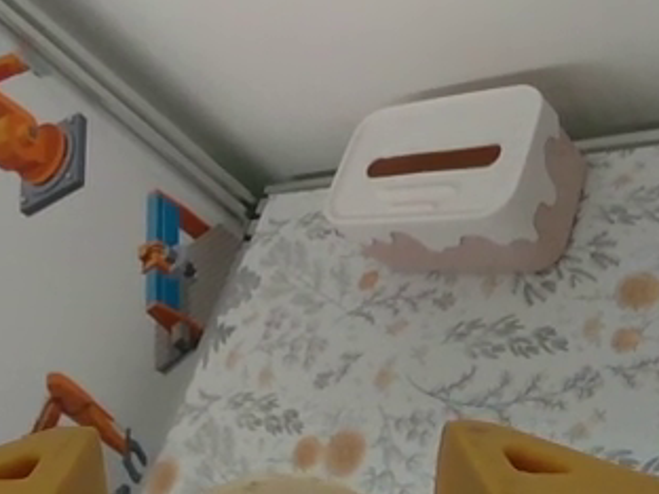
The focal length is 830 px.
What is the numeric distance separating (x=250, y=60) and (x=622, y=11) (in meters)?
0.372

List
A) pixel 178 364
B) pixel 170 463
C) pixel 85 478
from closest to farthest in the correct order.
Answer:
1. pixel 85 478
2. pixel 170 463
3. pixel 178 364

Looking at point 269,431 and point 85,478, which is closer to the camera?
point 85,478

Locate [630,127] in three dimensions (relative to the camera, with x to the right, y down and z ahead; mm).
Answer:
(259, -104, 731)

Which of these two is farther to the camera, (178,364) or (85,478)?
(178,364)

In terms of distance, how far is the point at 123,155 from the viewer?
90.1 centimetres

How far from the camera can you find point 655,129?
26.55 inches

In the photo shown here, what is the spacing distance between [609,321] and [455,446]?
54.8 centimetres

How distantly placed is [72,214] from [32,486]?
0.815 metres

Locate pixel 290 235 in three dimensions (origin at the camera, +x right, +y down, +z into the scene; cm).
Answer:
(-4.3, -1.4, 89.3)

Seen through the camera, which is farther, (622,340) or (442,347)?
(442,347)

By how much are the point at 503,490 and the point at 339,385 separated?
66.2 cm

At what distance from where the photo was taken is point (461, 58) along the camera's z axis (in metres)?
0.726

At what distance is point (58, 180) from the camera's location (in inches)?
33.09

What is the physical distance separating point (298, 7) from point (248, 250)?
0.297 meters

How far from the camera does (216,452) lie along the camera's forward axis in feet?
2.574

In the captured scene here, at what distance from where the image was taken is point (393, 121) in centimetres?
73.6

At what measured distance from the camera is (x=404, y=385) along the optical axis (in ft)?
2.261

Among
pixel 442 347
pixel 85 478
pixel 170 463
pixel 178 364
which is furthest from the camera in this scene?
pixel 178 364

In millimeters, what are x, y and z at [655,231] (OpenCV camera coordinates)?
(234, -13, 620)

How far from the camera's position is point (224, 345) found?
86.0 centimetres

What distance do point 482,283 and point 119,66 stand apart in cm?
46.4

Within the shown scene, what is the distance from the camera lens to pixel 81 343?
2.818 feet
